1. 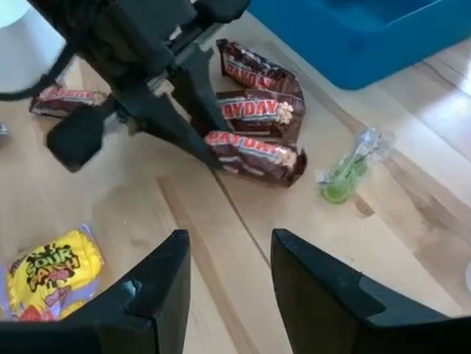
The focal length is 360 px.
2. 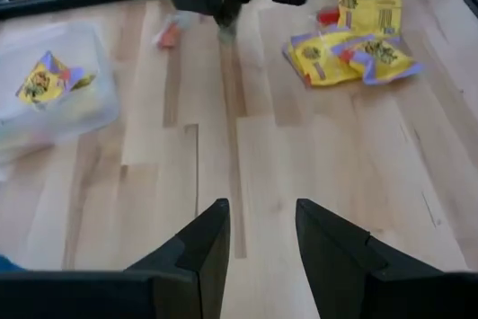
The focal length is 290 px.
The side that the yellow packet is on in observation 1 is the left.
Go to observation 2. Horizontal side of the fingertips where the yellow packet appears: right
